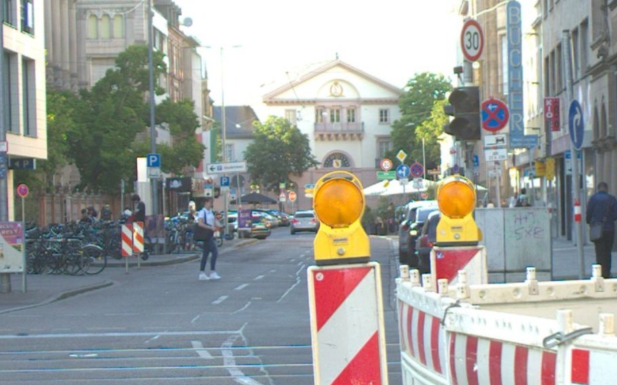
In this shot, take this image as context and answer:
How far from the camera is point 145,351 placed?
23101 millimetres

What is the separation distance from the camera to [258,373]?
19731 millimetres

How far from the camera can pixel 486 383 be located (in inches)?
367

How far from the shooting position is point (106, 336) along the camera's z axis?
85.4 feet

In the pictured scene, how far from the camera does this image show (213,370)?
66.2 feet

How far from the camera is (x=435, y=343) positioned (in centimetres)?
1092

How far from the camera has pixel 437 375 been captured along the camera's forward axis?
11064mm

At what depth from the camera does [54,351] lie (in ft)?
76.7

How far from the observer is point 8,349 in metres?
23.6
